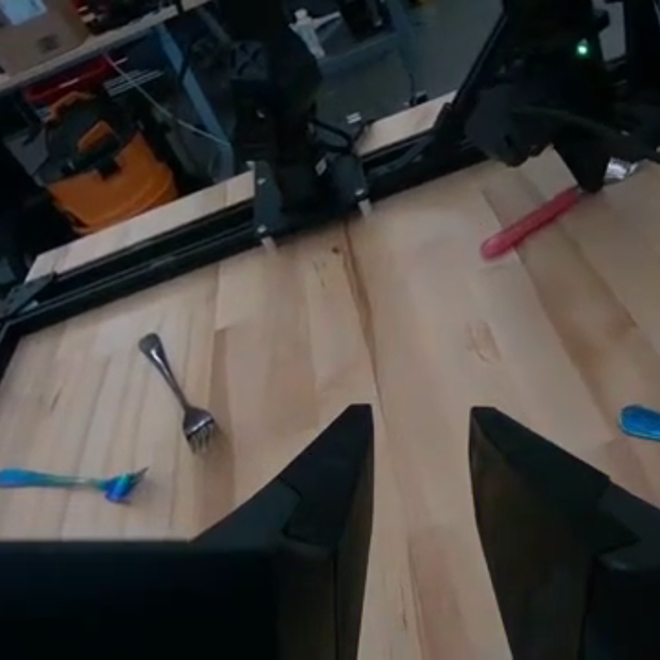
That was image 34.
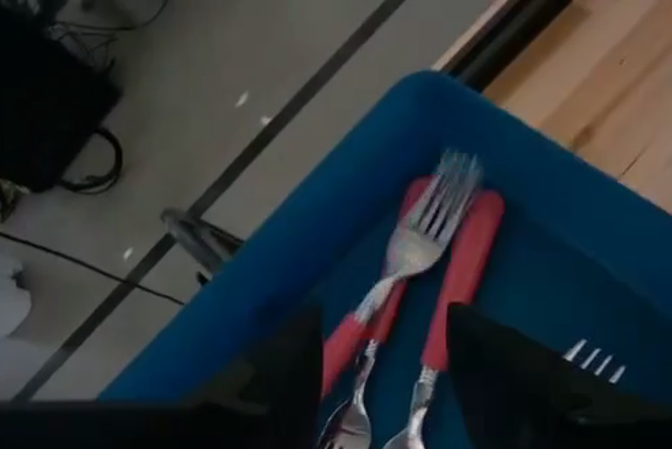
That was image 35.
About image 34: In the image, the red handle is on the right.
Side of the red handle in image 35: right.
